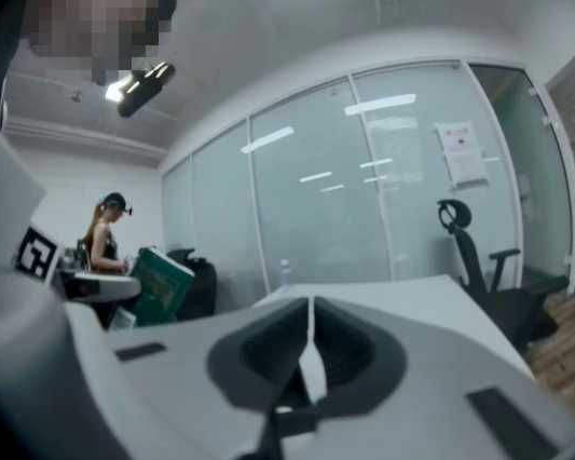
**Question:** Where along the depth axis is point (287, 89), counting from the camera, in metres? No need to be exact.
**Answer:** 1.32 m.

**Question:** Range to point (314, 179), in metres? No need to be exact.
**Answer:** 1.24 m.

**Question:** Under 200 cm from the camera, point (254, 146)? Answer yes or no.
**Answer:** Yes.

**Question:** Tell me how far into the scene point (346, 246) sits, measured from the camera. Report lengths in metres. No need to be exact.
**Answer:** 1.15 m.

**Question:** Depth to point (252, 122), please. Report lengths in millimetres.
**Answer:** 1528 mm.

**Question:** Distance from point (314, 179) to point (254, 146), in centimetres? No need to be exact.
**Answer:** 77 cm.

